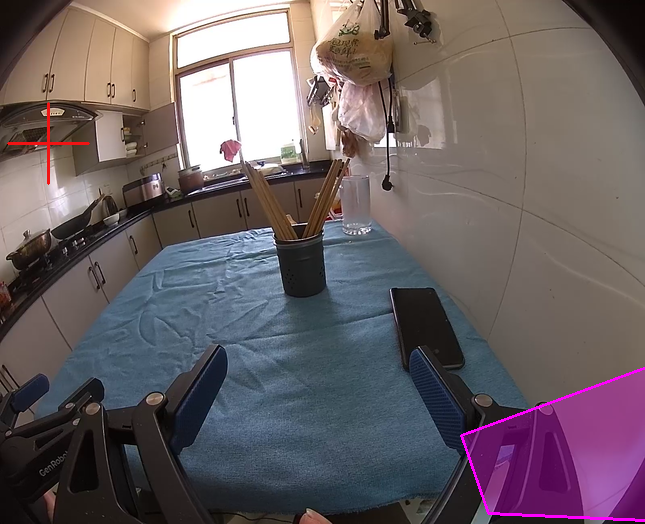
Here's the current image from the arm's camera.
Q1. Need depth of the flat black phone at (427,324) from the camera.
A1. around 301 mm

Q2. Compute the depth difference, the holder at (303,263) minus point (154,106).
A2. around -1104 mm

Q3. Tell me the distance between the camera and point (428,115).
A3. around 465 mm

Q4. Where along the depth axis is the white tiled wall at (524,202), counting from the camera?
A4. around 269 mm

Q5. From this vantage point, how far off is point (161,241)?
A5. around 1602 mm

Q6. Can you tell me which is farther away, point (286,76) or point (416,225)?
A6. point (286,76)

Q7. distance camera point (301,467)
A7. around 166 mm

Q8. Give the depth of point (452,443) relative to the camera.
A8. around 60 mm

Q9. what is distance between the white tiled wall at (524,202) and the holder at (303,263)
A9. around 369 mm

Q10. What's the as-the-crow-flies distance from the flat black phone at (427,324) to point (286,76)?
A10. around 2325 mm

